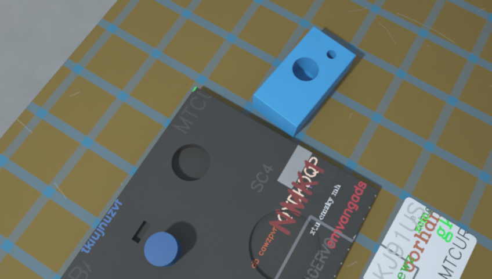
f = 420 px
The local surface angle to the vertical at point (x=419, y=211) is 90 degrees.
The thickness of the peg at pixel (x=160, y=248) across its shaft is 0.8 in.
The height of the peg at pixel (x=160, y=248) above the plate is 0.8 in.
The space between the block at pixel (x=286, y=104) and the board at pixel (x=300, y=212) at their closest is 0.2 in.
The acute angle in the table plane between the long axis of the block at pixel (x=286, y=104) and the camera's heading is 37 degrees.
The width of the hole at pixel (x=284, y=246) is 1.9 in.
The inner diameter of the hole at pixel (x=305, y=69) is 0.8 in.
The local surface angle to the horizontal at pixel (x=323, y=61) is 0 degrees.
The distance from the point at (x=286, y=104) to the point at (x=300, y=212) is 2.9 in.
